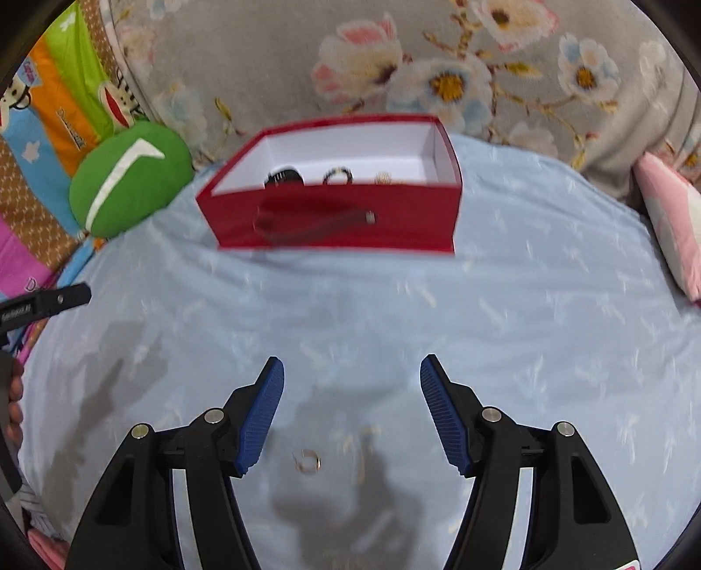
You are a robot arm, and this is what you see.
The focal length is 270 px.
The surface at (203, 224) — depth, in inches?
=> Approximately 16.4 inches.
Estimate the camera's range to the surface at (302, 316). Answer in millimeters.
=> Roughly 263 millimeters.
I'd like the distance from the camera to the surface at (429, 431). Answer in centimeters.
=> 17.8 centimeters or so.
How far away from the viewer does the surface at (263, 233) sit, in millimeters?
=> Looks like 283 millimeters.
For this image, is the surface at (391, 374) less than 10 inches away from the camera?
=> Yes.
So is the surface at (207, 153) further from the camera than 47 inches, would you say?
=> No.
